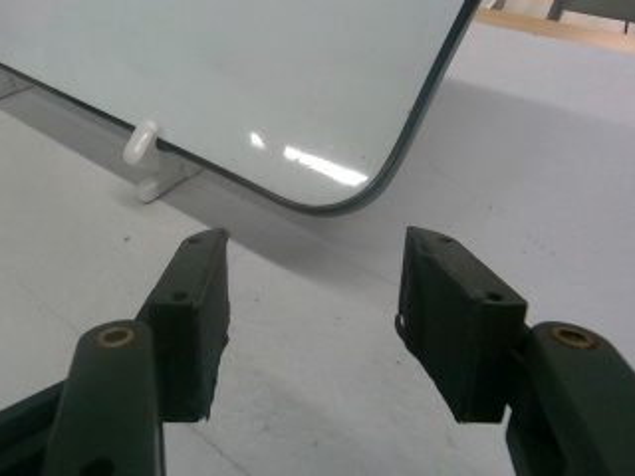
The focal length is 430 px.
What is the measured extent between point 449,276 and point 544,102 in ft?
0.852

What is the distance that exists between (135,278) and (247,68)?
103 millimetres

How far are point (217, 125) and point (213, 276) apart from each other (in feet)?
0.395

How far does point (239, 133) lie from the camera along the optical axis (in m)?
0.183

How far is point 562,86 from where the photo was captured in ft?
1.006

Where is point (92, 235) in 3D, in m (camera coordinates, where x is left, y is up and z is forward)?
(0.107, 0.001, 0.196)

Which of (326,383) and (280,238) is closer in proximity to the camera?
(326,383)

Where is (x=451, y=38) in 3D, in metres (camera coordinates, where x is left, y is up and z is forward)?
(-0.048, 0.072, 0.161)

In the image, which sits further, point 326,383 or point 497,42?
point 497,42

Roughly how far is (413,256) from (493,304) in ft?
0.084

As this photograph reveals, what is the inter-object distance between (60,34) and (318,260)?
19.5 centimetres

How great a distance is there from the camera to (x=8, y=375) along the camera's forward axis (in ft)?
0.485

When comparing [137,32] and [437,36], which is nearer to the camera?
[437,36]

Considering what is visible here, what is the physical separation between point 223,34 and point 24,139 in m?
0.149

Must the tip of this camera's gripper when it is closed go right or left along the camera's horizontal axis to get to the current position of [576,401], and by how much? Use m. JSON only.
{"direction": "right", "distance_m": 0.034}

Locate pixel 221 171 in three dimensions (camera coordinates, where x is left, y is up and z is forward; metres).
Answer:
(0.042, 0.029, 0.184)

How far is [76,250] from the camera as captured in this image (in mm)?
190

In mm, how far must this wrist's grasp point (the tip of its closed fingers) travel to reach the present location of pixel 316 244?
86

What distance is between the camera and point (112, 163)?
23.3 centimetres

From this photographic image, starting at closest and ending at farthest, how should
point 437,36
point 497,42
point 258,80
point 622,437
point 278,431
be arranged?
1. point 622,437
2. point 278,431
3. point 437,36
4. point 258,80
5. point 497,42

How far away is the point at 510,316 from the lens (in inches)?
2.90

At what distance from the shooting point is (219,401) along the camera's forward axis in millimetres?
146

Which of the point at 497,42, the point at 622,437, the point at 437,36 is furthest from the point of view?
the point at 497,42

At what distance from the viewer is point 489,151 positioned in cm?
25.3

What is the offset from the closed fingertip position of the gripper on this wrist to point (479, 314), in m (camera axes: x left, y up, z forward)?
(-0.028, -0.006, -0.039)

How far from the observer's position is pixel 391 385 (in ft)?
0.505

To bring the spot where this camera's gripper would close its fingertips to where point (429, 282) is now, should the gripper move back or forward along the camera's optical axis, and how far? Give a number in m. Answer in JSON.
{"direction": "back", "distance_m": 0.023}
